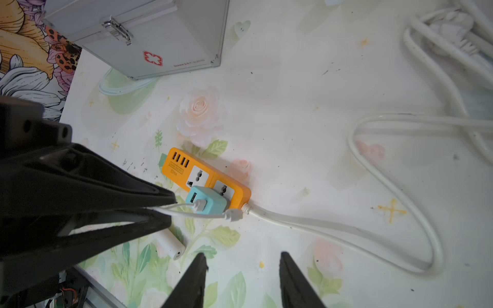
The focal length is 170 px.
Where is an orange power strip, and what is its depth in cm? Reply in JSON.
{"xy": [189, 171], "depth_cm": 28.7}
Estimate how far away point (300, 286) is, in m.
0.069
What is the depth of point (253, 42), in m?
0.320
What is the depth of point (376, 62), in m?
0.237
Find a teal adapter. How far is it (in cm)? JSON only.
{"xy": [214, 205], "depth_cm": 21.6}
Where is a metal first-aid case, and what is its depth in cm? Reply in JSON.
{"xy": [153, 37], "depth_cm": 29.7}
